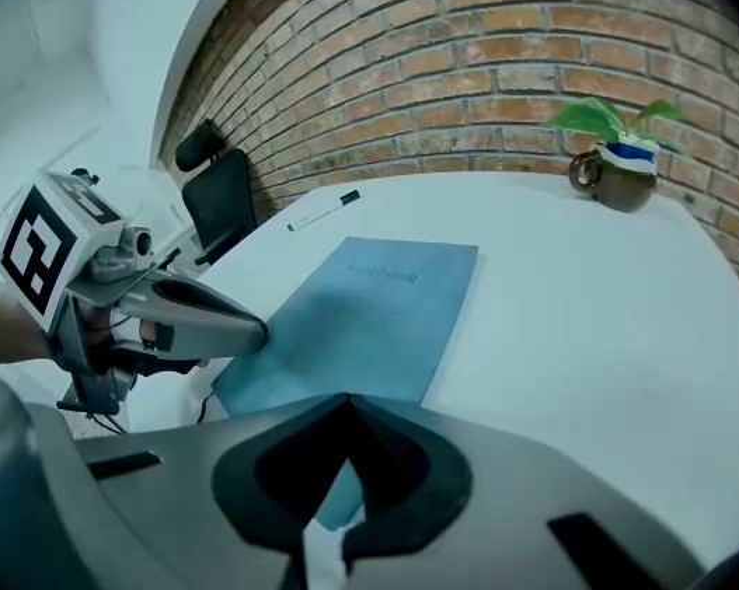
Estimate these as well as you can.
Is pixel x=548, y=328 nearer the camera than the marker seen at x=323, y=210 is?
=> yes
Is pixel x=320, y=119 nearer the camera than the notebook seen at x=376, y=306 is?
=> no
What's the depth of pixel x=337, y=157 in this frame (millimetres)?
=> about 574mm
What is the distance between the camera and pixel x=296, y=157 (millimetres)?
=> about 643mm
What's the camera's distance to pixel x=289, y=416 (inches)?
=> about 3.1in
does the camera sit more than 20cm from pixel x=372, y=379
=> no
